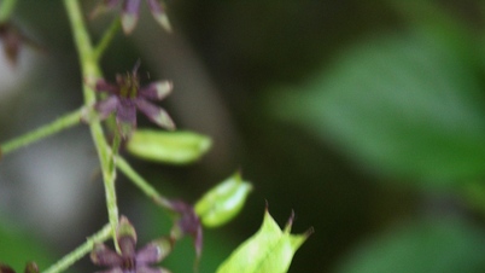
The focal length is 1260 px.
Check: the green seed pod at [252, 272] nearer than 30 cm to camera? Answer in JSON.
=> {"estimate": true}
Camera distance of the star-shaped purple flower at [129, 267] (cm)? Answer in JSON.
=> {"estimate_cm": 13.5}
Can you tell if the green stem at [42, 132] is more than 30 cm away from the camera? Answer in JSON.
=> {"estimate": false}
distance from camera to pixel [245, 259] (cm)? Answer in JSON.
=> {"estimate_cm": 13.2}
